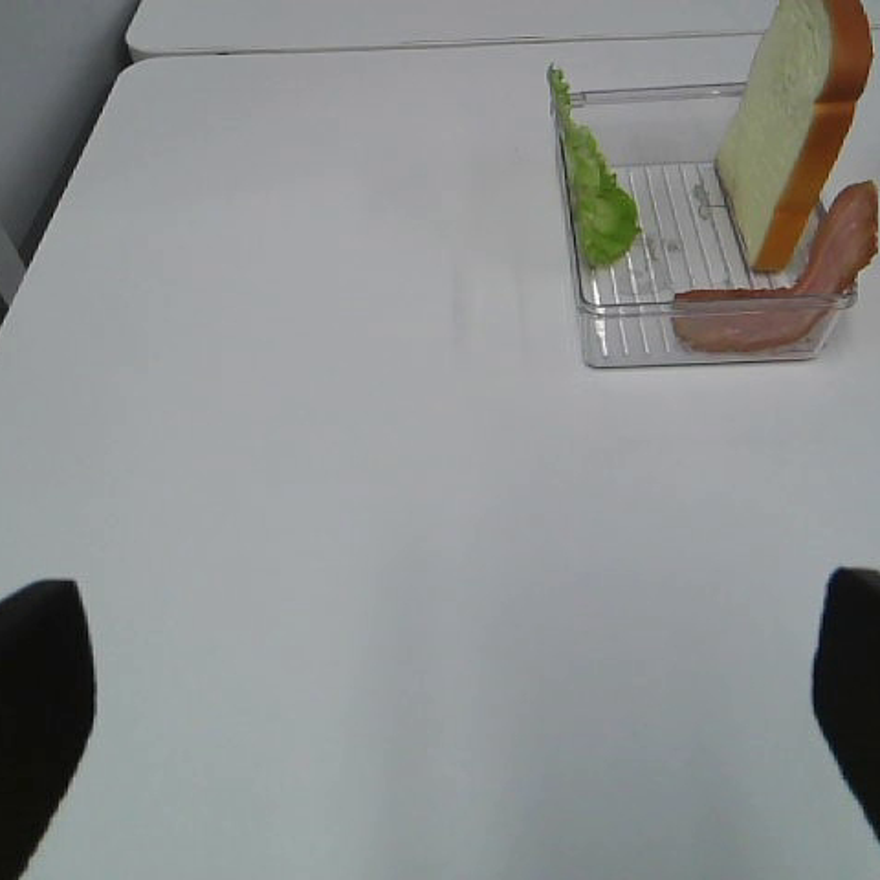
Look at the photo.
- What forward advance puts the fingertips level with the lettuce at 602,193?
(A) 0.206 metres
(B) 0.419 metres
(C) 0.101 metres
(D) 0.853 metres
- B
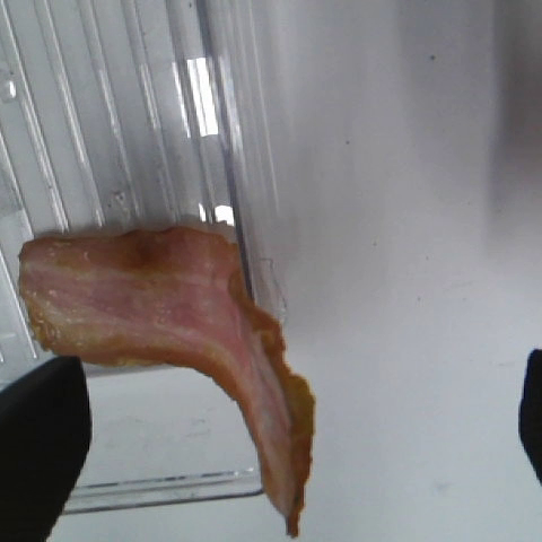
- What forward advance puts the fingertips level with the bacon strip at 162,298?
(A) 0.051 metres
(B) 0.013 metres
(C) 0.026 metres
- A
